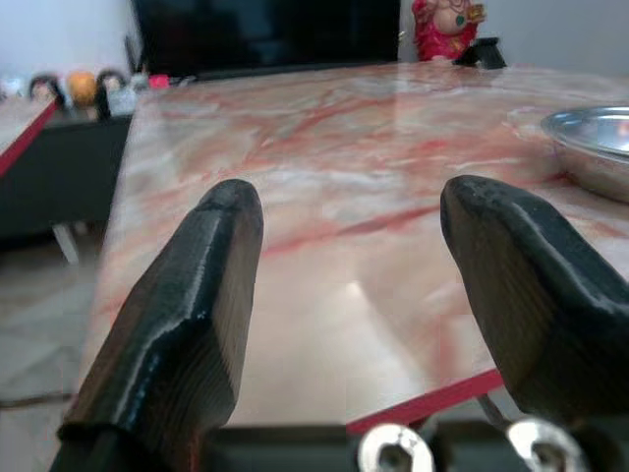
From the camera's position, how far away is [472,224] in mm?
79

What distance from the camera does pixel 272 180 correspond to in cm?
38.7

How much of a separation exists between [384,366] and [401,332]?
2.5cm

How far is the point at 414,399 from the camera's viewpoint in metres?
0.178

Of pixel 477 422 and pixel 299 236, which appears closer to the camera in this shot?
pixel 477 422

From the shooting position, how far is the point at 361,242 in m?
0.282

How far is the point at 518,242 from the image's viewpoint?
2.54 inches

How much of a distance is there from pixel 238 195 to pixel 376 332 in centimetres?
15.1

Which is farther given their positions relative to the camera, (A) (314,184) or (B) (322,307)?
(A) (314,184)

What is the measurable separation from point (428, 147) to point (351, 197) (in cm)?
17.1

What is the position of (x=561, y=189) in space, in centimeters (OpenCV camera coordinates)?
(22.1, -3.8, 34.3)

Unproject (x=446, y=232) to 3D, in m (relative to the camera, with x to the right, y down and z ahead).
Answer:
(0.034, 0.000, 0.098)

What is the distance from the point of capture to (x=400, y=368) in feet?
0.629

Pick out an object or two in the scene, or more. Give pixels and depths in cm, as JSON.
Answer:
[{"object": "bowls", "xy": [596, 147], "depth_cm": 30.1}]

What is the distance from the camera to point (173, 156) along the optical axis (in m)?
0.464

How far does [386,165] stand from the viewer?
1.358 ft

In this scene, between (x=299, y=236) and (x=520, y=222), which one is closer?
(x=520, y=222)
